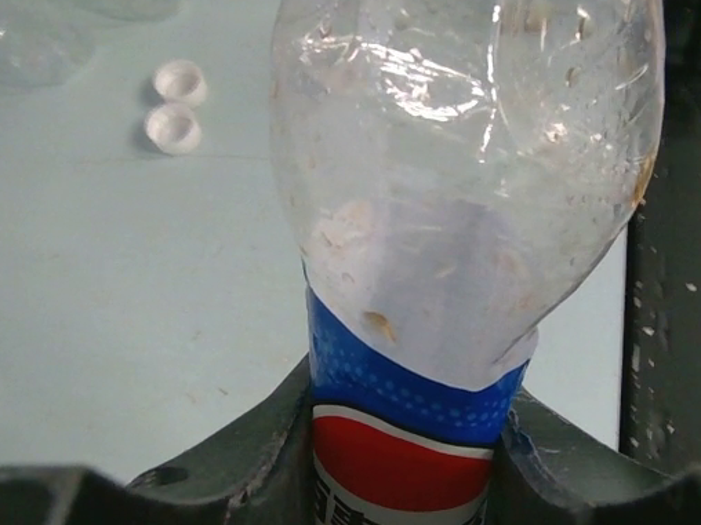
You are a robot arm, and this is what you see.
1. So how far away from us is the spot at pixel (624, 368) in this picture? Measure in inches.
That's 12 inches.
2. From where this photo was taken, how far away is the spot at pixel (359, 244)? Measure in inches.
The spot at pixel (359, 244) sits about 3 inches away.
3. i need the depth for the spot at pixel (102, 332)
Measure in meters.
Roughly 0.36 meters from the viewpoint.
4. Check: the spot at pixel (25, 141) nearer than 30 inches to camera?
Yes
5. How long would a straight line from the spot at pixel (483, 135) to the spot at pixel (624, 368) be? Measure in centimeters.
29 centimeters
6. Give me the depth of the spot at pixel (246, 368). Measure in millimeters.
It's 340 millimeters away.
